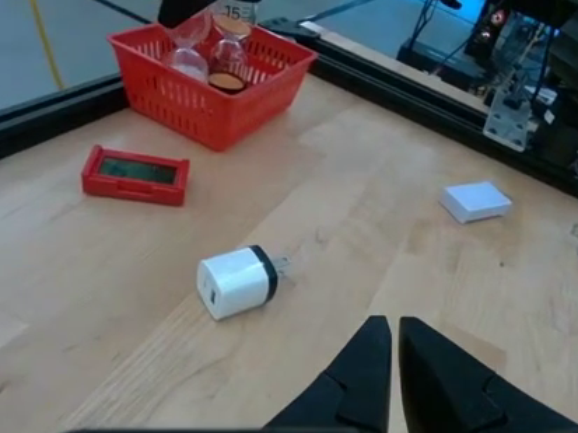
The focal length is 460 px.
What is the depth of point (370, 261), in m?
0.321
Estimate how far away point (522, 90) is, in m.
0.604
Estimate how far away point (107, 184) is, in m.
0.283
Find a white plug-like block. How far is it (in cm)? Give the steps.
Pixel: (238, 282)
Opposite edges: (234, 250), (253, 306)
Size in the image = √((253 − 234)² + (306 − 250)²) = 59 px
True size ≈ 3.2 cm
Depth = focal length × true size / size in the image = 460 × 3.2 / 59 = 24.9 cm
